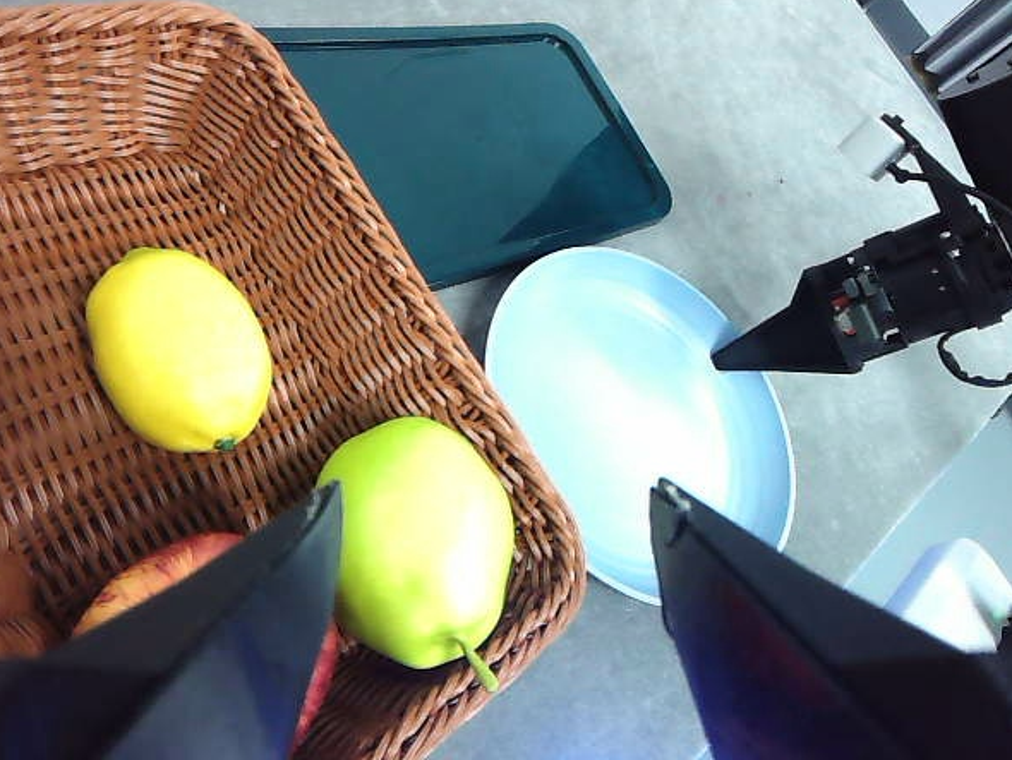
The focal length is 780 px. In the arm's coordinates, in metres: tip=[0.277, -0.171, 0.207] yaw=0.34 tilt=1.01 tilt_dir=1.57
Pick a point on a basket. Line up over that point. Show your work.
Basket: at (453, 374)
Going straight down, the gripper lands at: (248, 687)
Gap right in the picture ≈ 0.050 m
Gap up in the picture ≈ 0.112 m
Picture right, in the arm's axes = (cos(yaw), sin(yaw)) = (cos(0.34), sin(0.34)) = (0.943, 0.333)
Picture up, in the arm's axes = (-sin(yaw), cos(yaw)) = (-0.333, 0.943)
Move = gap right × picture right + gap up × picture up = 0.050 × (0.943, 0.333) + 0.112 × (-0.333, 0.943) = (0.010, 0.122) m
Goal = tip + move = (0.277, -0.171) + (0.010, 0.122) = (0.287, -0.049) m
Distance to move = √(0.010² + 0.122²) = 0.122 m
Lined up already (within 0.02 m)? 0.122 ≥ 0.02, so no
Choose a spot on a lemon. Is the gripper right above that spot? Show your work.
Lemon: at (179, 350)
Going straight down, the gripper lands at: (248, 687)
Gap right in the picture ≈ -0.051 m
Gap up in the picture ≈ 0.091 m
Picture right, in the arm's axes = (cos(yaw), sin(yaw)) = (cos(0.34), sin(0.34)) = (0.943, 0.333)
Picture up, in the arm's axes = (-sin(yaw), cos(yaw)) = (-0.333, 0.943)
Move = gap right × picture right + gap up × picture up = -0.051 × (0.943, 0.333) + 0.091 × (-0.333, 0.943) = (-0.078, 0.069) m
Goal = tip + move = (0.277, -0.171) + (-0.078, 0.069) = (0.199, -0.102) m
Distance to move = √((-0.078)² + 0.069²) = 0.104 m
Lined up (within 0.02 m)? 0.104 ≥ 0.02, so no
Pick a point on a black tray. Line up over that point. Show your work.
Black tray: at (453, 143)
Going straight down, the gripper lands at: (248, 687)
Gap right in the picture ≈ 0.064 m
Gap up in the picture ≈ 0.292 m
Picture right, in the arm's axes = (cos(yaw), sin(yaw)) = (cos(0.34), sin(0.34)) = (0.943, 0.333)
Picture up, in the arm's axes = (-sin(yaw), cos(yaw)) = (-0.333, 0.943)
Move = gap right × picture right + gap up × picture up = 0.064 × (0.943, 0.333) + 0.292 × (-0.333, 0.943) = (-0.037, 0.297) m
Goal = tip + move = (0.277, -0.171) + (-0.037, 0.297) = (0.240, 0.126) m
Distance to move = √((-0.037)² + 0.297²) = 0.299 m
Lined up already (within 0.02 m)? 0.299 ≥ 0.02, so no
